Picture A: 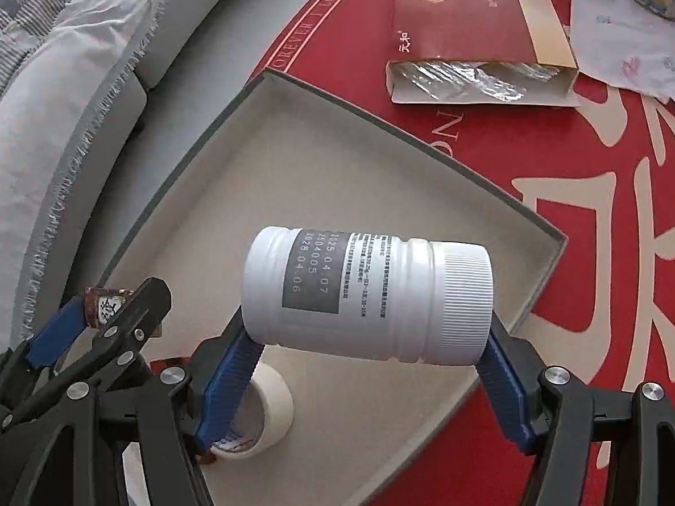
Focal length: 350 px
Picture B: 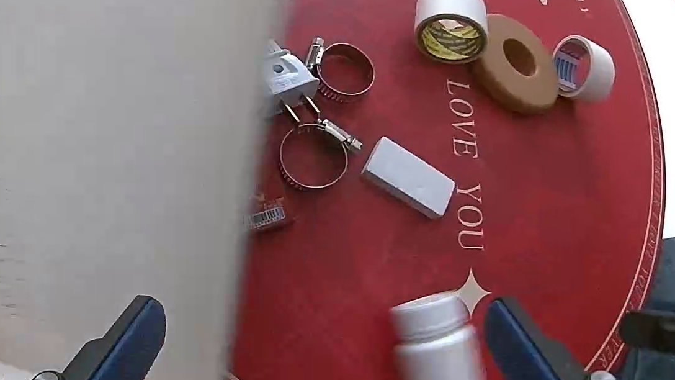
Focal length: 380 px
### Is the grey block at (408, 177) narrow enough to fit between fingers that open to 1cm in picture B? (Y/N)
N

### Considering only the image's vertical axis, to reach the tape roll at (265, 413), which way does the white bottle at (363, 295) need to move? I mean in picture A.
down

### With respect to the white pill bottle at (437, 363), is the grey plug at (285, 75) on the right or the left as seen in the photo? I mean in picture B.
left

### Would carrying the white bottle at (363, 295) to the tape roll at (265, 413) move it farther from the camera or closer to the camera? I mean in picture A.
farther

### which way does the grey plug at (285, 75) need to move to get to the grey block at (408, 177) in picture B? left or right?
right

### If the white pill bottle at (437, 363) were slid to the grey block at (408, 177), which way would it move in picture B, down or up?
up

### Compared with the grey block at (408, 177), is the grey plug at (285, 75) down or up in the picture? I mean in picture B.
up

